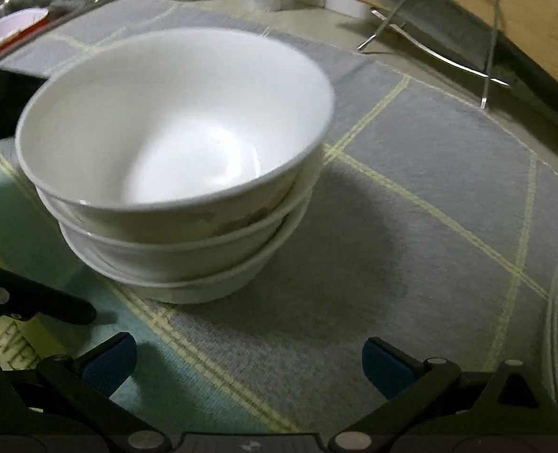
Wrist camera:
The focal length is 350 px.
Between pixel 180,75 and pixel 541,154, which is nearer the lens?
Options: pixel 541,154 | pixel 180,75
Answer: pixel 180,75
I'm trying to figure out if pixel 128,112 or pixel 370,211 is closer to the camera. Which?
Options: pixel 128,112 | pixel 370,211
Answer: pixel 128,112
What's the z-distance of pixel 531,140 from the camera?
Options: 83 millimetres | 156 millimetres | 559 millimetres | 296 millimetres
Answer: 296 millimetres
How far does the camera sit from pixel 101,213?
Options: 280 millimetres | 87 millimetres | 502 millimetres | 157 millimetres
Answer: 87 millimetres
